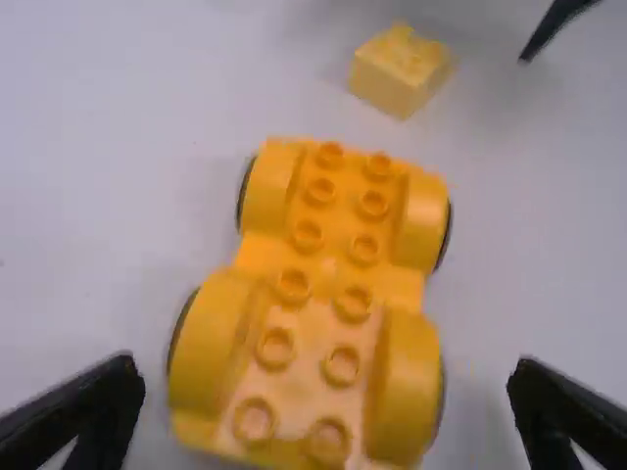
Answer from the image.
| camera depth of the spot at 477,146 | 0.171 metres |
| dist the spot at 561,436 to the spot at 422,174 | 0.074 metres |
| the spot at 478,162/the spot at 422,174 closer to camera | The spot at 422,174 |
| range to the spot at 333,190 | 0.115 metres |
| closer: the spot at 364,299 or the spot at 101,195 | The spot at 364,299 |
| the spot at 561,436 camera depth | 0.081 metres |
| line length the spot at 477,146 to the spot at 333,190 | 0.090 metres |
